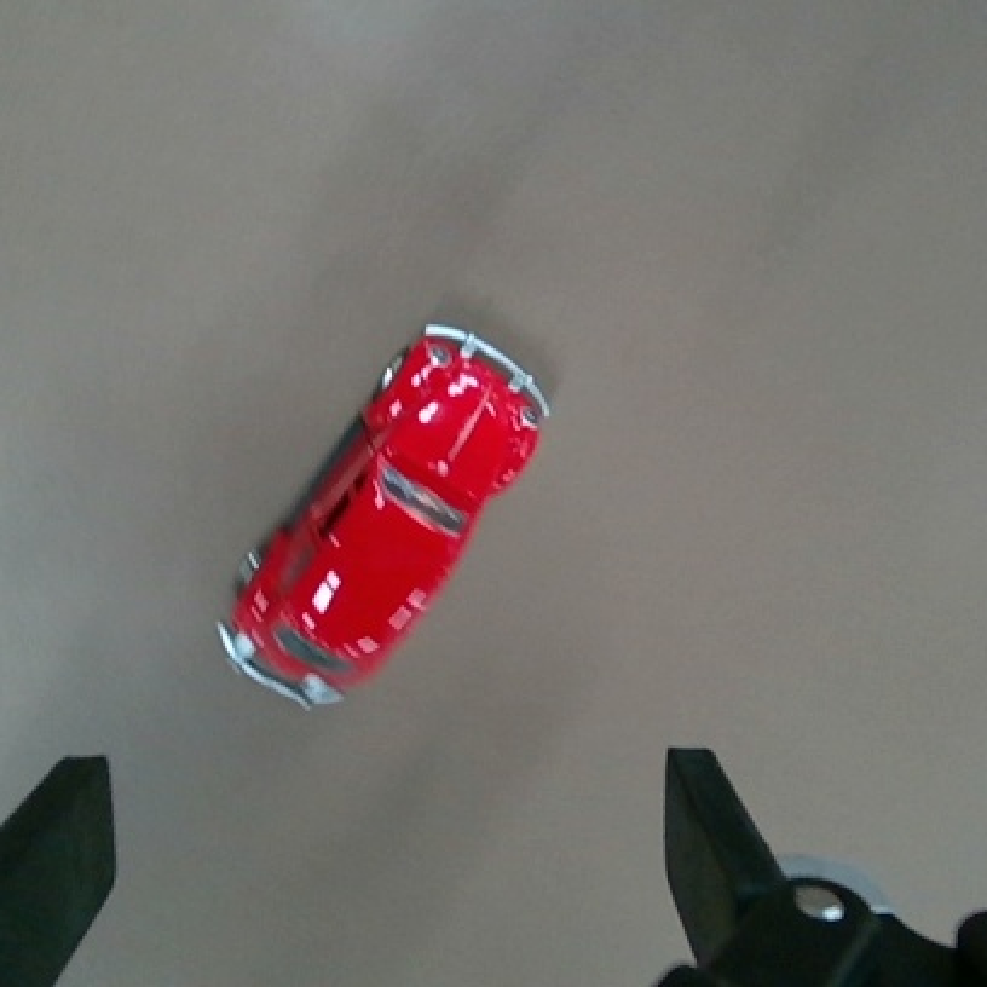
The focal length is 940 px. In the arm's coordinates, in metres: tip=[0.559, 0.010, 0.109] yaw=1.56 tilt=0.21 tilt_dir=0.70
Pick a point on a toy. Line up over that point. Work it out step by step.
Toy: at (388, 518)
Spot straight below the gripper: (368, 579)
Offset right in the picture ≈ 0.006 m
Offset up in the picture ≈ 0.016 m
Picture right, in the arm's axes = (cos(yaw), sin(yaw)) = (cos(1.56), sin(1.56)) = (0.011, 1.000)
Picture up, in the arm's axes = (-sin(yaw), cos(yaw)) = (-1.000, 0.011)
Move = offset right × picture right + offset up × picture up = 0.006 × (0.011, 1.000) + 0.016 × (-1.000, 0.011) = (-0.016, 0.006) m
Goal = tip + move = (0.559, 0.010) + (-0.016, 0.006) = (0.543, 0.016) m
Distance to move = √((-0.016)² + 0.006²) = 0.017 m
Lined up before the move (within 0.02 m)? 0.017 < 0.02, so yes
